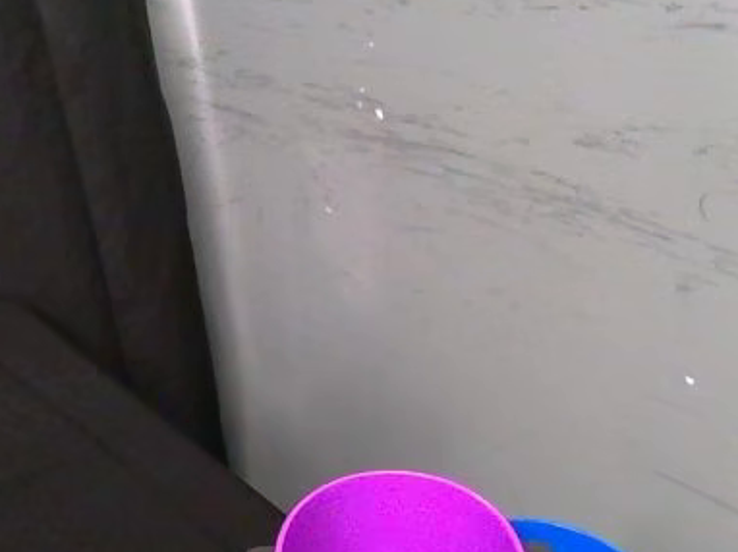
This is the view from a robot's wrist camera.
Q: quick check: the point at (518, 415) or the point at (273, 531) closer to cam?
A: the point at (273, 531)
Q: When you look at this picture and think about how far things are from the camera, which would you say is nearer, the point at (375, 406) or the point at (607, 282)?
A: the point at (607, 282)
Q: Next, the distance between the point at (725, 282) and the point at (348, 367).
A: 0.463 m
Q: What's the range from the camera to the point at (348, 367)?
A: 0.874 m
